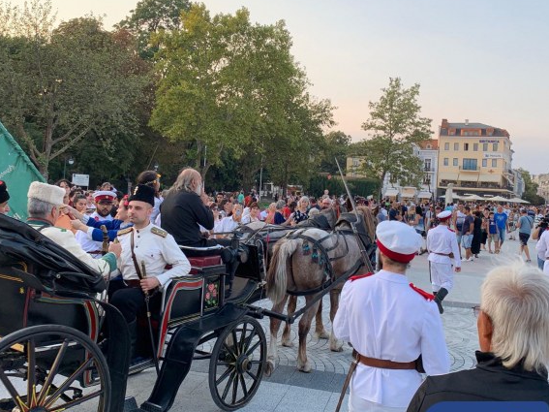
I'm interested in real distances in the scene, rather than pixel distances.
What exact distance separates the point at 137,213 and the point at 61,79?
83.8 ft

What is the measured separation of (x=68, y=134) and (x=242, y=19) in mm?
15695

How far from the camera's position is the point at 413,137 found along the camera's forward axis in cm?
4672

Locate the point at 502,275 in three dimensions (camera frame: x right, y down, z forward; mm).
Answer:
(802, 245, 2068)

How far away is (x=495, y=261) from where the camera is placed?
9.28ft

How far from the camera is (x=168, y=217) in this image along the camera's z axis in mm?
5387

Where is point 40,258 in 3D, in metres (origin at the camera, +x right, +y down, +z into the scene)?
(-1.37, 0.30, 3.35)

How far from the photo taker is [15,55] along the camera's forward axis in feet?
91.4

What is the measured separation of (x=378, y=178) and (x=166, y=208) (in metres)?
45.0

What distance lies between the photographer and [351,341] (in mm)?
3236

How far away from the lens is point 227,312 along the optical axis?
5381 mm

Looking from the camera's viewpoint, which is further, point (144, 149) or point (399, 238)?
point (144, 149)

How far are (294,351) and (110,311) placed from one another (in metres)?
3.89

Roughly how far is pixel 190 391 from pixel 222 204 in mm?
11730

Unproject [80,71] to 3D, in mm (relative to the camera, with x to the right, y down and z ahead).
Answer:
(-9426, -6552, 27602)

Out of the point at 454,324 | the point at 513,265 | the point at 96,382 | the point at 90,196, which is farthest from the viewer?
the point at 90,196

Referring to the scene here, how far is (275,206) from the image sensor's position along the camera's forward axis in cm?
1463

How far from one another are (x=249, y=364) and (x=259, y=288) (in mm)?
1157

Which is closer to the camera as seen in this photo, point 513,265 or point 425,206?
point 513,265

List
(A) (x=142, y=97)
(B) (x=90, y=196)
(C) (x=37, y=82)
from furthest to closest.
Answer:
(A) (x=142, y=97), (C) (x=37, y=82), (B) (x=90, y=196)

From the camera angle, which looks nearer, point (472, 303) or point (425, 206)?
point (472, 303)

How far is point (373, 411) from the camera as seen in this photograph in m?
3.05

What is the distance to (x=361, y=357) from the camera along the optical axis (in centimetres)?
319
